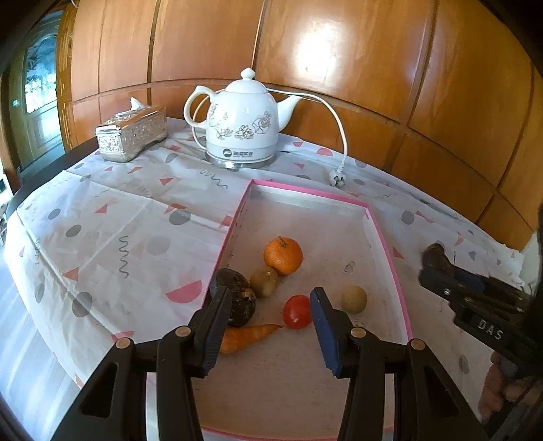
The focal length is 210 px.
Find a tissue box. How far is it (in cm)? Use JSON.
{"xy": [132, 130], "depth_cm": 35.1}
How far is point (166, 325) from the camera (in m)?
0.156
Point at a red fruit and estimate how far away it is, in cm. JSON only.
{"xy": [297, 313], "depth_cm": 16.1}
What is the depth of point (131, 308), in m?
0.158
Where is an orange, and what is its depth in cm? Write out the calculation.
Pixel: (283, 254)
Opposite edges: (267, 243), (299, 266)
Span in pixels = √((299 - 267)² + (266 - 243)²) = 39 px
Actual span ≈ 3.8 cm
Distance from the camera = focal length · actual span / span in pixels = 210 · 3.8 / 39 = 20.5 cm
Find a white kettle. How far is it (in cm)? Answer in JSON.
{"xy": [244, 121], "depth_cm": 32.2}
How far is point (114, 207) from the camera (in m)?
0.258
